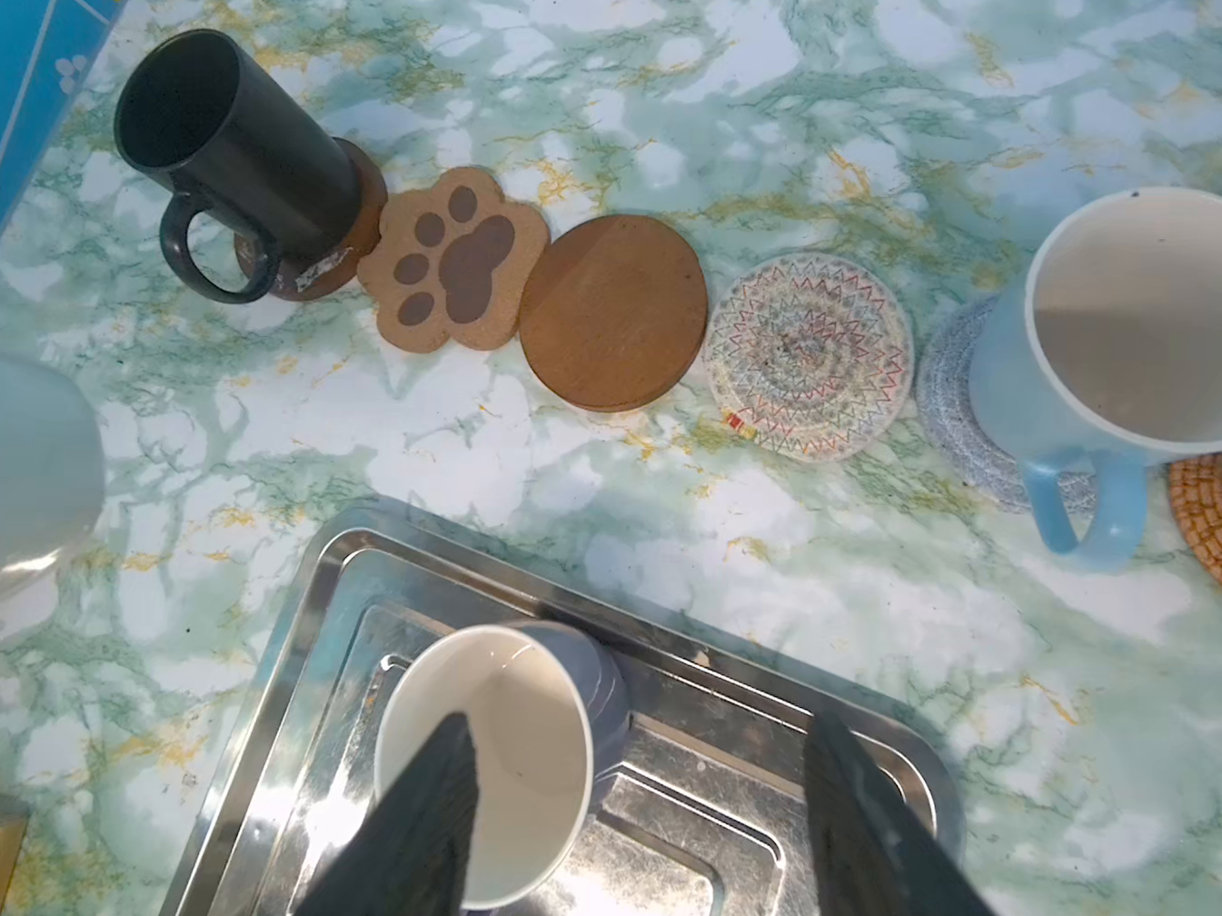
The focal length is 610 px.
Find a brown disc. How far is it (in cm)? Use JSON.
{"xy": [615, 300], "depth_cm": 34.7}
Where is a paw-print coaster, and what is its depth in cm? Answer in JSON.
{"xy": [452, 262], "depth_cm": 38.2}
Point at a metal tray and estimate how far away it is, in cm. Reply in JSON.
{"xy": [681, 875], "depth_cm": 27.6}
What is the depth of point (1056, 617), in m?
0.274
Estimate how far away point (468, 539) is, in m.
0.339
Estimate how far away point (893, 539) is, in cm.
29.5
